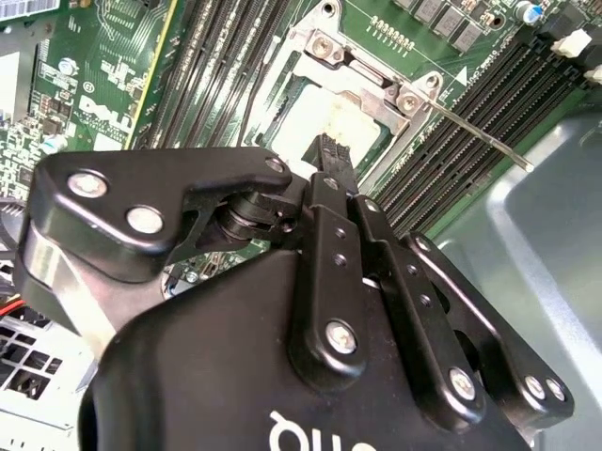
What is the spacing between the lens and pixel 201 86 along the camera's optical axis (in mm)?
176

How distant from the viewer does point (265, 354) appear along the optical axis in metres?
0.066

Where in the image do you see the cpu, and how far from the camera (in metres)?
[316,119], 0.178 metres

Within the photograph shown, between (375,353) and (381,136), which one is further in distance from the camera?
(381,136)

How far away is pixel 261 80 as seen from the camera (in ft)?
0.570

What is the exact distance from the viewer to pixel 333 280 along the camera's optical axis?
8.1 cm

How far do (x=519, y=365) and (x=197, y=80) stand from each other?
6.57 inches

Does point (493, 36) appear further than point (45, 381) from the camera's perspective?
No

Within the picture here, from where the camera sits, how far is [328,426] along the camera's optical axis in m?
0.060

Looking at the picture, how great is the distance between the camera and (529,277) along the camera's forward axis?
0.158 meters

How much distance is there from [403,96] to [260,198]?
9.6cm

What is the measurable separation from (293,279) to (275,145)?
115 millimetres

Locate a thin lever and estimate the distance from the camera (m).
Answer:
(483, 137), 0.180 m

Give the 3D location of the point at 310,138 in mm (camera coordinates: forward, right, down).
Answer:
(183, 6, -42)

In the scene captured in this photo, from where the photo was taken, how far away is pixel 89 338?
0.071 metres

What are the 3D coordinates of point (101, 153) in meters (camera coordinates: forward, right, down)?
(0.081, -0.043, -0.015)

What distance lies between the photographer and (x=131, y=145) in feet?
0.552

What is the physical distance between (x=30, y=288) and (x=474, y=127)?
0.605ft

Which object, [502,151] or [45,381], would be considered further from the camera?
[45,381]
